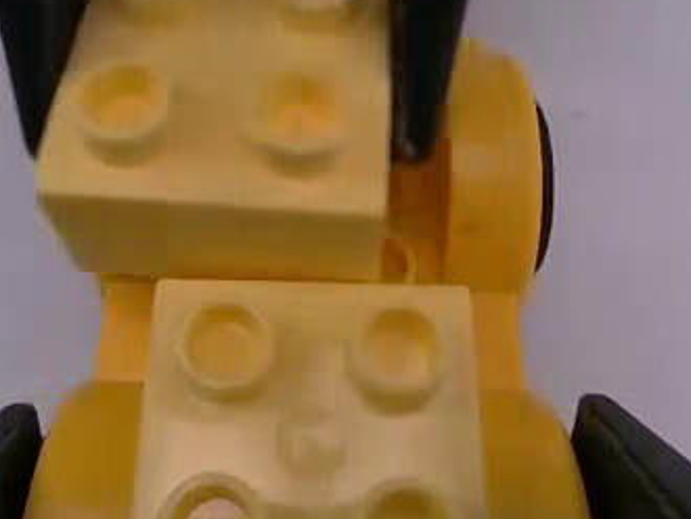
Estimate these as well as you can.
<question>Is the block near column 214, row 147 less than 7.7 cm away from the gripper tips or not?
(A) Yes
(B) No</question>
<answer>A</answer>
